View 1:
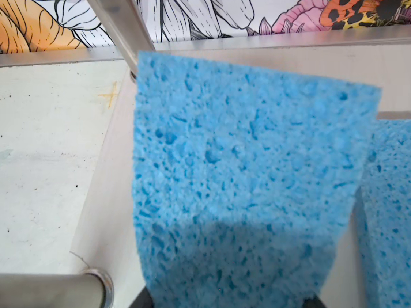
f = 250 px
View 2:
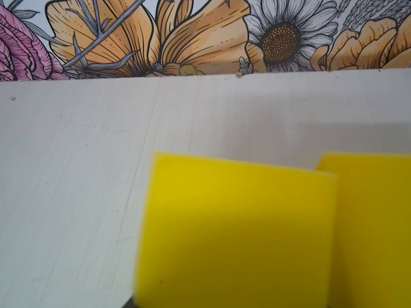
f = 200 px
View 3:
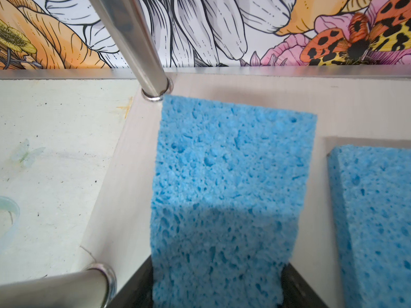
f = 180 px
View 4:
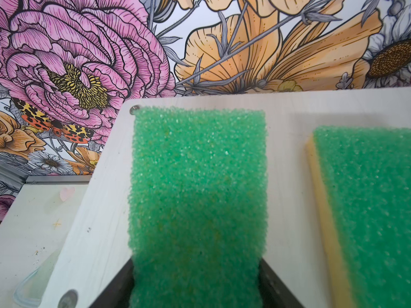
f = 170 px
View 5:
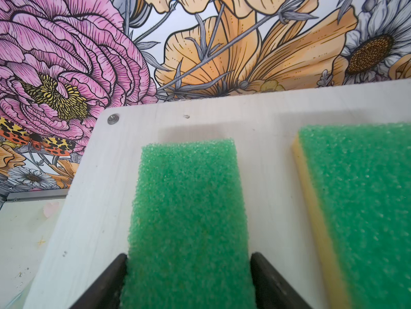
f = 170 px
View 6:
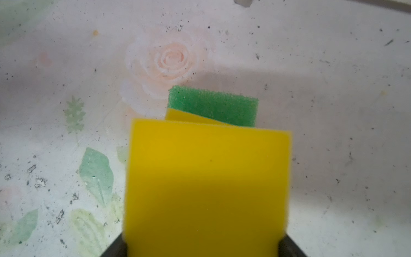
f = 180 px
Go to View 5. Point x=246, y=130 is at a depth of 0.156 meters.
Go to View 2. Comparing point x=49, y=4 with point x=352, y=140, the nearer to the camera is point x=352, y=140.
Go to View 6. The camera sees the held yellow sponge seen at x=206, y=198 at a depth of 0.077 meters.
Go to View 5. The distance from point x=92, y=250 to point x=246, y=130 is 0.146 meters.
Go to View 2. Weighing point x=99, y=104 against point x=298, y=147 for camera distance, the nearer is point x=298, y=147.
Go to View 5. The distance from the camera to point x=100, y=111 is 0.321 meters.
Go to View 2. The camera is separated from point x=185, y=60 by 0.317 meters.
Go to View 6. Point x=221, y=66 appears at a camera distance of 0.187 meters.
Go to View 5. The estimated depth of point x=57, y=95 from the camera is 0.288 meters.
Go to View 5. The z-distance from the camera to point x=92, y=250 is 0.108 meters.
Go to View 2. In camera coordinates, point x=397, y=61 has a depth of 0.280 meters.
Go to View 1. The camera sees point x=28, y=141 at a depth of 0.295 meters.
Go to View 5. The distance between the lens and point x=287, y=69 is 0.294 meters.
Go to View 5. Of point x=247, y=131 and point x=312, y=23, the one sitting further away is point x=312, y=23.
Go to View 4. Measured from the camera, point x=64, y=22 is 0.239 meters away.
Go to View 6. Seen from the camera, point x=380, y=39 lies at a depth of 0.189 meters.
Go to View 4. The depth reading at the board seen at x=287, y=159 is 0.143 meters.
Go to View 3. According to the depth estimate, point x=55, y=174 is 0.236 meters from the camera.
